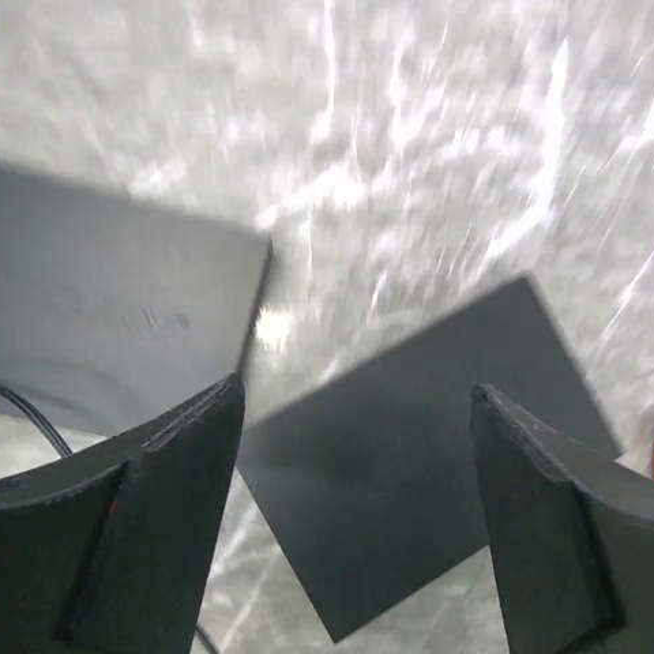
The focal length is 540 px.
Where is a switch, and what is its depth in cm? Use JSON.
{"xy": [405, 463], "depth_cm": 23.3}
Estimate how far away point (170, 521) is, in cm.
10.0
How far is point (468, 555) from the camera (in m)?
0.236
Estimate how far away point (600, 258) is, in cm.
28.7
